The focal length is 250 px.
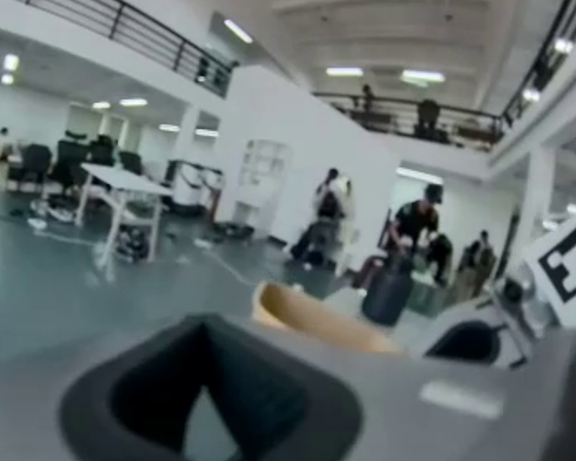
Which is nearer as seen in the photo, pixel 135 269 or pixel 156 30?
pixel 135 269

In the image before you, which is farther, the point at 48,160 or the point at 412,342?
the point at 48,160

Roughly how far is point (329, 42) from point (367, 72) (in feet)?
6.095

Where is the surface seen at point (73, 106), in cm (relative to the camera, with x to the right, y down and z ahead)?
(-674.4, -402.4, 542.6)

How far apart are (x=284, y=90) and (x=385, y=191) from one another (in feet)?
8.883

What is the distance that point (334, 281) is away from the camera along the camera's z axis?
374.1 cm

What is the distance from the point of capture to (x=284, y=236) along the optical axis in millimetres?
4949

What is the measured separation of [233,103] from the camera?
5.145m

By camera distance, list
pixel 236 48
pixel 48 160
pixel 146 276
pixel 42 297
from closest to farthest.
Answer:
pixel 42 297 < pixel 146 276 < pixel 48 160 < pixel 236 48

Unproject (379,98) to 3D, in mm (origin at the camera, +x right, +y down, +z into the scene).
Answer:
(2289, -2951, 5545)

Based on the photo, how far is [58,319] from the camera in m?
0.980

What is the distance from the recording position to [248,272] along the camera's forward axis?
2.885m

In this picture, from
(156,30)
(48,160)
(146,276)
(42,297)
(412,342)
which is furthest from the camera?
(156,30)

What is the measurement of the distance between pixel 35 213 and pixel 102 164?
3.861ft

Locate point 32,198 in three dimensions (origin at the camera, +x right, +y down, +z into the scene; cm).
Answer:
(-345.6, -34.2, 222.9)

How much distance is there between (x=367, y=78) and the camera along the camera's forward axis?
27.521 ft

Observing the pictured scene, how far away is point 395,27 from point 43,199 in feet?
28.558

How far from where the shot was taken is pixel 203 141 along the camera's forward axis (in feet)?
25.075

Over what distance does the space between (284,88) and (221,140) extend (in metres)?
1.800

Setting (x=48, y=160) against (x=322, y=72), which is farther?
(x=322, y=72)

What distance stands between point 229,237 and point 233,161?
1.970m

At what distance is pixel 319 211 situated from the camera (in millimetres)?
3955

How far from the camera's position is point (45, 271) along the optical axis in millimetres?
1239
